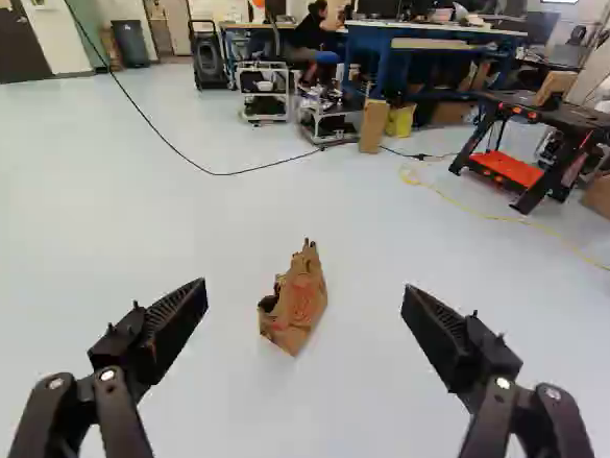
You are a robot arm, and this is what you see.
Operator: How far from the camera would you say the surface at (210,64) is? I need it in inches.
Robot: 156.6 in
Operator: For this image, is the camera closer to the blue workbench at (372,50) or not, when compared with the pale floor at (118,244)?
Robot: No
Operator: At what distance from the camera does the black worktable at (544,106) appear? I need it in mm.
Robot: 1557 mm
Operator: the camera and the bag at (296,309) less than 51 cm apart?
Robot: No
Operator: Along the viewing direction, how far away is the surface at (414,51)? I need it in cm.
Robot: 225.0 cm
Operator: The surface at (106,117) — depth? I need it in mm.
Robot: 3130 mm
